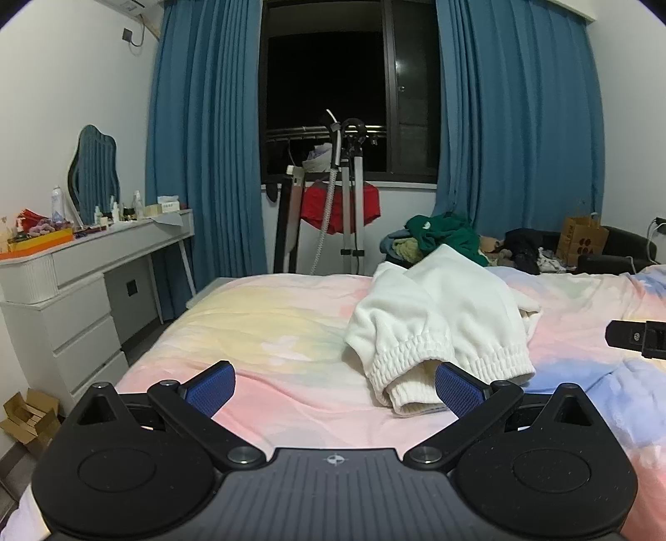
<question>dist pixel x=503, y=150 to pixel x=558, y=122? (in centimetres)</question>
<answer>51.7 centimetres</answer>
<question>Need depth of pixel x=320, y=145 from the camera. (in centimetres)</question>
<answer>It's roughly 211.6 centimetres from the lens.</answer>
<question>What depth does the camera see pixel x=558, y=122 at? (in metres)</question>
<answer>Somewhere near 1.478 metres.</answer>
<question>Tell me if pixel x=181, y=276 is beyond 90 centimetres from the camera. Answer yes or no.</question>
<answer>yes</answer>
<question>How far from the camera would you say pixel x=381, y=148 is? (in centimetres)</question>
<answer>About 200.5 centimetres from the camera.</answer>
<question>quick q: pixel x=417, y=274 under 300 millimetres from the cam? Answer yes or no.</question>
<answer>no</answer>
